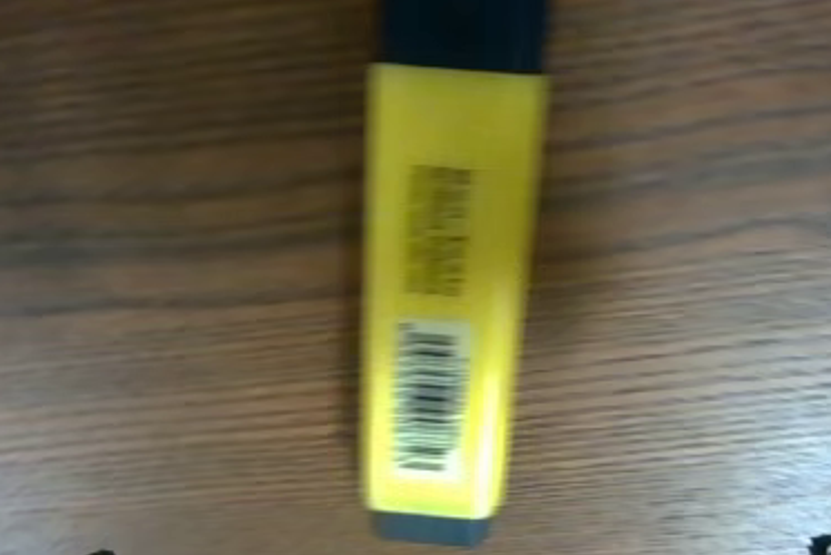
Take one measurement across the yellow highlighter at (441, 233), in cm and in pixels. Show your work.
Actual size ≈ 2.6 cm
Opposite edges: (366, 230), (531, 237)
Size in pixels = √((531 - 366)² + (237 - 230)²) = 165 px
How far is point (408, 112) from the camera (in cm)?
10.5
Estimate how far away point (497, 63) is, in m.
0.102
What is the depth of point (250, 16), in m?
0.118
